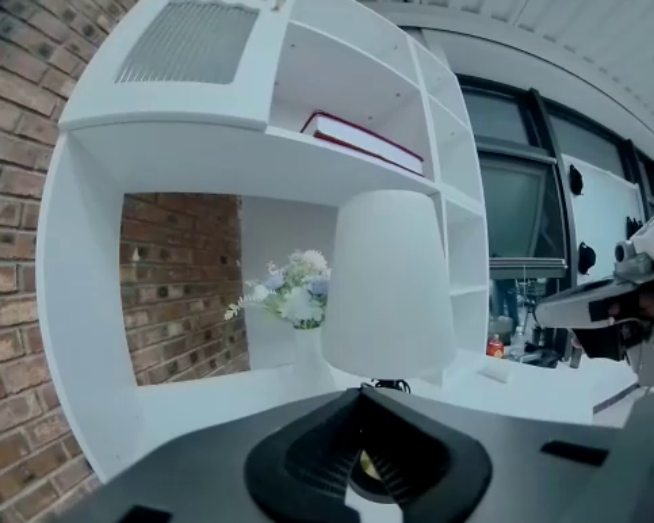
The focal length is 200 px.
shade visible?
yes
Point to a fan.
I don't see the fan anywhere in the frame.
